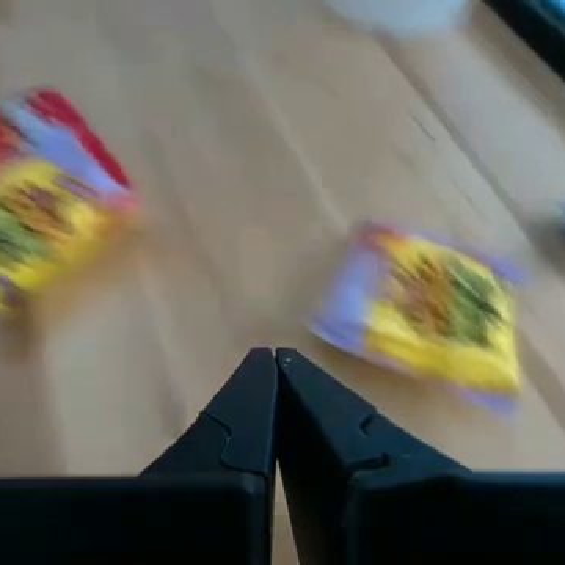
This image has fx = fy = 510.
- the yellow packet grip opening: 69 millimetres
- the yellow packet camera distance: 194 millimetres
